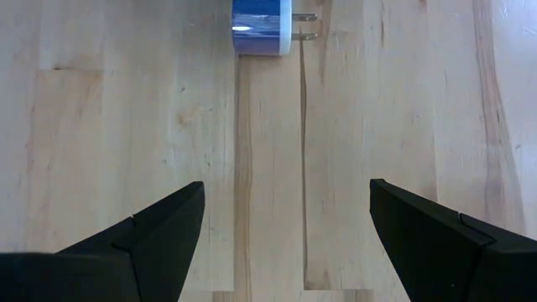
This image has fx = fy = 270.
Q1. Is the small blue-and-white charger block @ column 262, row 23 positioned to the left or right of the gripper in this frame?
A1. left

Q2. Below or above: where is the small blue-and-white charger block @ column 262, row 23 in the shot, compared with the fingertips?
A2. above

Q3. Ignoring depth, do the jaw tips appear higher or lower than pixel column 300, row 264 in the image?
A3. higher

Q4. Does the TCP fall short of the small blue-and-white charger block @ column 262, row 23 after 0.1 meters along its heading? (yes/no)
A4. no

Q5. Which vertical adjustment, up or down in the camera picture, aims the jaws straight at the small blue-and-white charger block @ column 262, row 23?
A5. up

